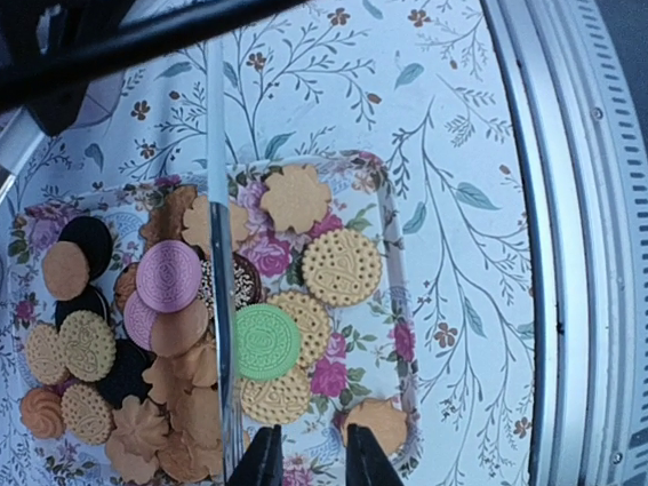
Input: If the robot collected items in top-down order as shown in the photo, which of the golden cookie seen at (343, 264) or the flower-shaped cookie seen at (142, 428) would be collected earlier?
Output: the golden cookie
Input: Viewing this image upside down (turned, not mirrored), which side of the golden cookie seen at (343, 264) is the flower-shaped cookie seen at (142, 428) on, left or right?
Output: right
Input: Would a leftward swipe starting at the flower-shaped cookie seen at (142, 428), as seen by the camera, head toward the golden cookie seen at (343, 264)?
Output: no
